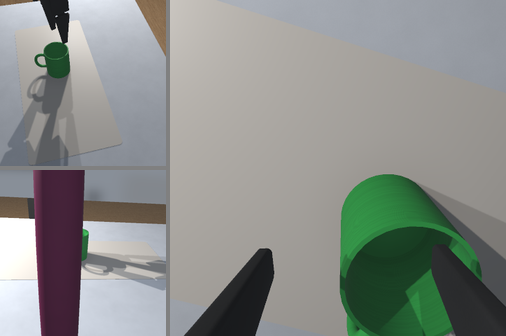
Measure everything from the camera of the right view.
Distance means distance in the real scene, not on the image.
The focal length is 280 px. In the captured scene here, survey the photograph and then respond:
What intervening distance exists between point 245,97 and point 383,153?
0.125 m

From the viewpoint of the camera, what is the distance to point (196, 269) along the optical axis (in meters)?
0.274

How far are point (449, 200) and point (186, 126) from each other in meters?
0.237

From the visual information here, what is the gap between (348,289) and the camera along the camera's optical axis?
182mm

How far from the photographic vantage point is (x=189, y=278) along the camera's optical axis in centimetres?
27.7

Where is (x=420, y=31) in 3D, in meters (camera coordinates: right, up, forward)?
(0.064, 0.107, 0.219)

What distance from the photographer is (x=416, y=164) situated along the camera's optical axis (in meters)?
0.245

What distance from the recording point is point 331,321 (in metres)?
0.287

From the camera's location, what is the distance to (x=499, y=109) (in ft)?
0.760

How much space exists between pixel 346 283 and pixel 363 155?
0.106m

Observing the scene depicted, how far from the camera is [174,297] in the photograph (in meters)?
0.283

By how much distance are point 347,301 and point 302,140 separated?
13.1cm

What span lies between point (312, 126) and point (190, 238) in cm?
15.6

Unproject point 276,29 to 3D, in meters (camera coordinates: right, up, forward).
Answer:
(-0.047, 0.107, 0.220)

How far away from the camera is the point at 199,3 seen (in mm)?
217

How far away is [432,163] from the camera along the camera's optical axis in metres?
0.244

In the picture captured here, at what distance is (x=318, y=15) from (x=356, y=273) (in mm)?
201

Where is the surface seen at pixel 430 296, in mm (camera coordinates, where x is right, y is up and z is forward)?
(67, -92, 201)
